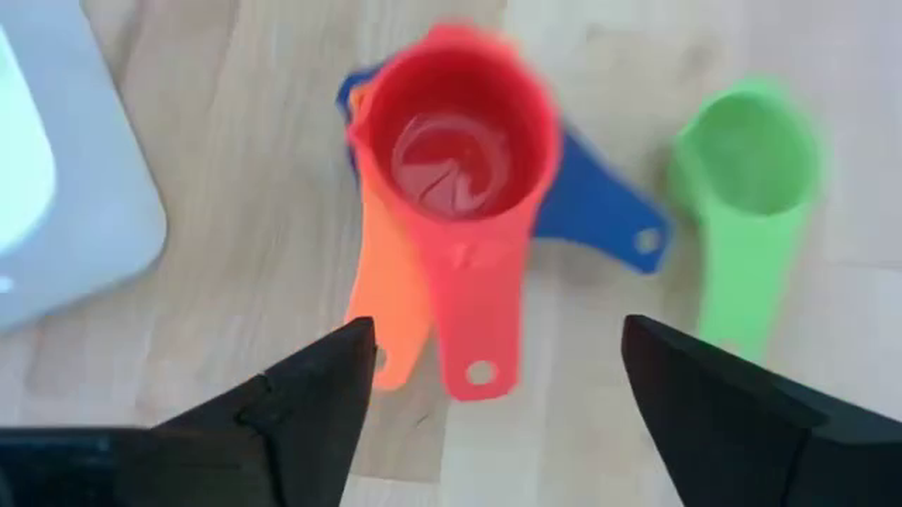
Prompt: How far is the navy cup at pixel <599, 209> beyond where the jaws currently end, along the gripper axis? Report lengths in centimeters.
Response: 9.0cm.

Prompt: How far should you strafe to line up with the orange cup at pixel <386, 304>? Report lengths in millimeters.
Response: Left 36mm.

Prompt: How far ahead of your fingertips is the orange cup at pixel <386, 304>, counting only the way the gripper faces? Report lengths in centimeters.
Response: 6.1cm.

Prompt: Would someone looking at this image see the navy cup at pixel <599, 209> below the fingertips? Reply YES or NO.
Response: NO.

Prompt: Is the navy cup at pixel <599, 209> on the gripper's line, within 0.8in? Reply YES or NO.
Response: NO.

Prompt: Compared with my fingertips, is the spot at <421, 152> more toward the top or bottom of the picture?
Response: Top.

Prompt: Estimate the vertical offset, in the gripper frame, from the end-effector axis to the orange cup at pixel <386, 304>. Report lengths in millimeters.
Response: Down 22mm.

